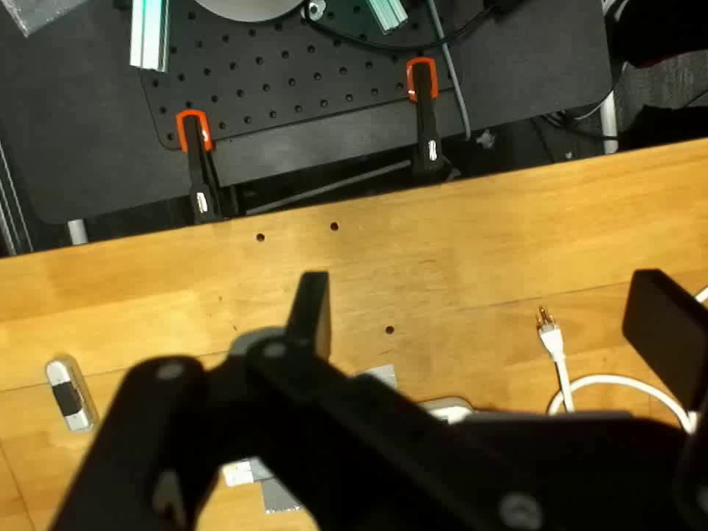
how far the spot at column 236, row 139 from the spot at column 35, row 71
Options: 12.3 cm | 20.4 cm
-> 20.4 cm
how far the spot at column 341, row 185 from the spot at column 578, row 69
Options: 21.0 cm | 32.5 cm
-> 32.5 cm
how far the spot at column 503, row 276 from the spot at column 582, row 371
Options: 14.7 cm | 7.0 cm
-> 14.7 cm
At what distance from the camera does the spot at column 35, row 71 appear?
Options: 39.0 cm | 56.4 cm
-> 56.4 cm
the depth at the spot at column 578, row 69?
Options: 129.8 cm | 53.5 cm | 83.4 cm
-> 53.5 cm
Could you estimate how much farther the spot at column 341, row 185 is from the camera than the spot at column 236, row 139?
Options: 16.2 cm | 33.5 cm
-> 16.2 cm
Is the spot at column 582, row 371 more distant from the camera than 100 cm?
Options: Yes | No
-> No
